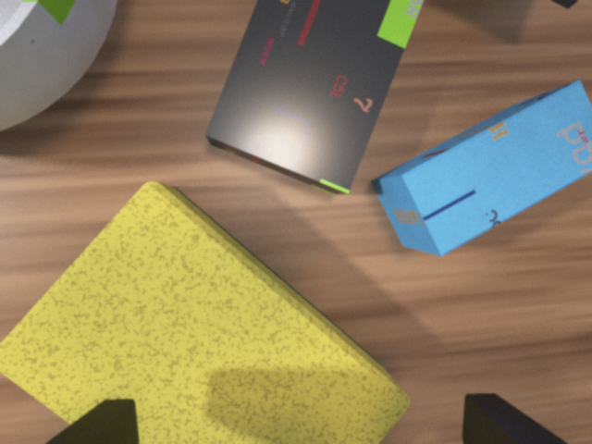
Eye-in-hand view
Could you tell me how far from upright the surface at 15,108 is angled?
8°
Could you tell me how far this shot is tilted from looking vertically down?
7°
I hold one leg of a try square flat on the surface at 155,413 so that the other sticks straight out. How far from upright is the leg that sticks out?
0°
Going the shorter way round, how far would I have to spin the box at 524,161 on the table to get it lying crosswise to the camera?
28°
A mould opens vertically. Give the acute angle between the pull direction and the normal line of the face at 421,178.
0°
